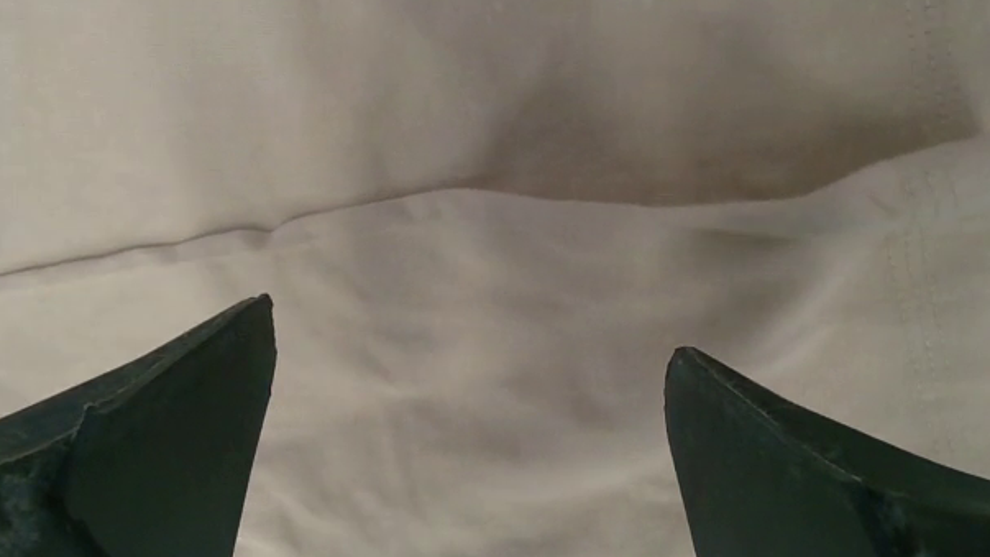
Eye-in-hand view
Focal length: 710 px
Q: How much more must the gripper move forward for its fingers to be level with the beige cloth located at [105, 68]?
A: 0.095m
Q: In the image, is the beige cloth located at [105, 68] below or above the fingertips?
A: Above
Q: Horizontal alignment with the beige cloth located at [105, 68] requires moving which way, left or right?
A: Left
